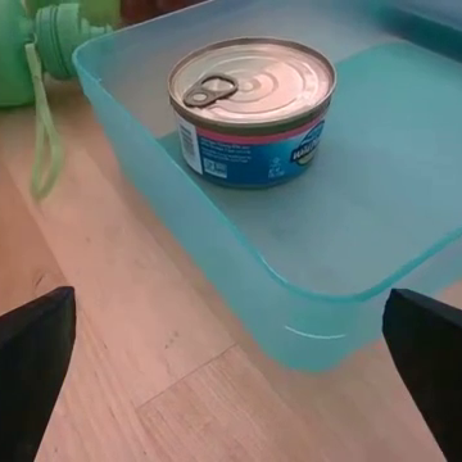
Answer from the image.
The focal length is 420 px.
Measure the width of the tin from the image. Report lengths in mm. No need to be exact. Write numbers in words.
seventy-four millimetres
Along the viewing direction, how far away is the tin, in mm? No need to be exact. Write numbers in words.
two hundred millimetres
Say how far the tin at (252, 108) is from the green bottle at (26, 58). Report lengths in mm. No need to be exact. Write numbers in words.
one hundred fifty-seven millimetres
